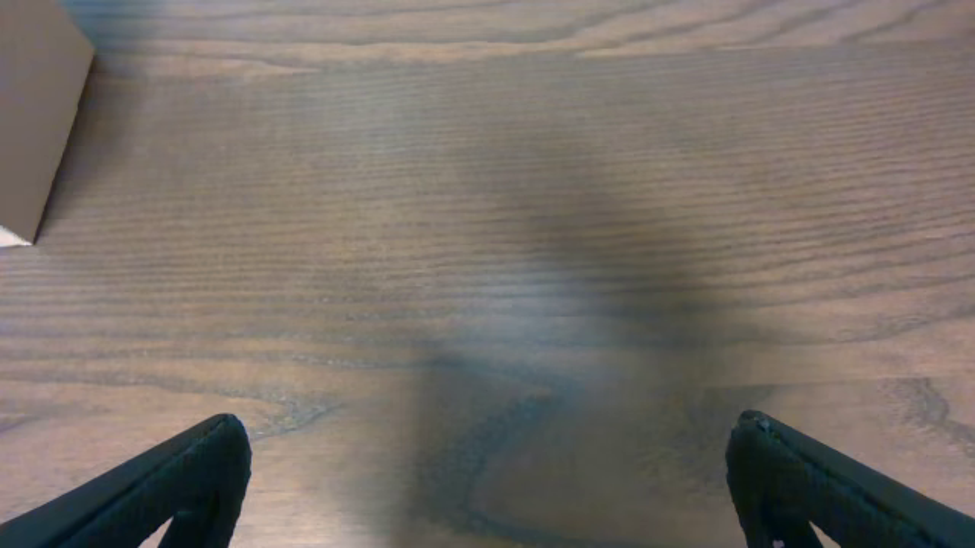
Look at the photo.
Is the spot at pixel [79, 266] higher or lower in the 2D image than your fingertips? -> The spot at pixel [79, 266] is higher in the 2D image.
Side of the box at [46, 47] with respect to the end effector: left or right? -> Left, that's it.
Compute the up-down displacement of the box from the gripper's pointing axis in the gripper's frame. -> Roughly 7.1 centimetres up.
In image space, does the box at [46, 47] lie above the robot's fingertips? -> Yes.
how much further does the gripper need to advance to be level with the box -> 19.0 centimetres more.
